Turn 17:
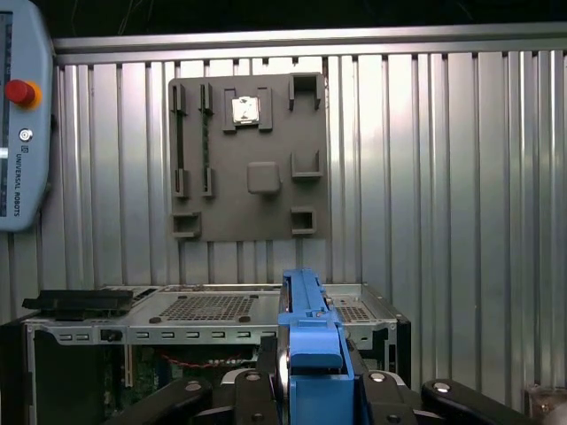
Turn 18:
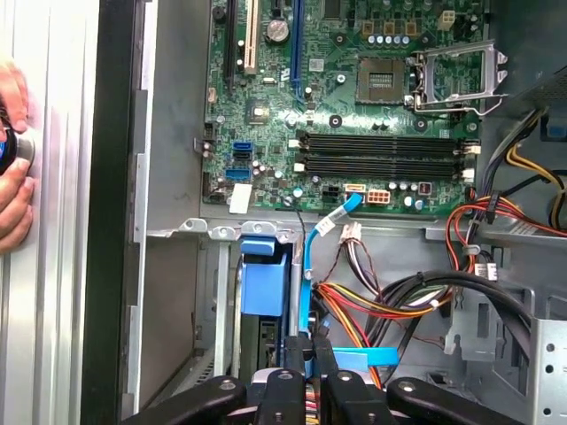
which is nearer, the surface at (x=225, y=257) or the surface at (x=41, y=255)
the surface at (x=225, y=257)

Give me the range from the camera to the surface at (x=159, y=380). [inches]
9.5 inches

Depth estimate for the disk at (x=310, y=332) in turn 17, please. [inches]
4.9 inches

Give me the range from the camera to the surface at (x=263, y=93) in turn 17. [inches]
17.8 inches

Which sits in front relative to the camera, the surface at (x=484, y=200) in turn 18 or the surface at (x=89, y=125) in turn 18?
the surface at (x=484, y=200) in turn 18

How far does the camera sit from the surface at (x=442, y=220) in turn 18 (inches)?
12.4 inches

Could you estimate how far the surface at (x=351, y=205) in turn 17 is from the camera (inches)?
18.5 inches

